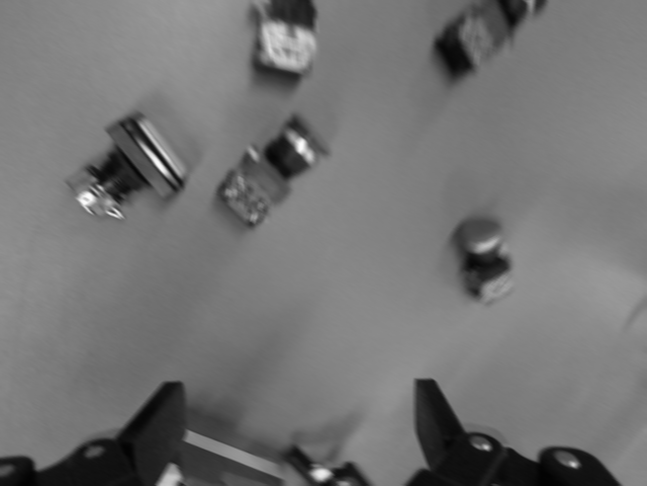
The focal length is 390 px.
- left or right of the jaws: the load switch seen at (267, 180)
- left
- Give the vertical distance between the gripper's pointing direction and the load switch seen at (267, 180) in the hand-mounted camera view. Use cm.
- up by 9.0cm
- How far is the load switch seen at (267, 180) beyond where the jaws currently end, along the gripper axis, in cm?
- 10.3cm
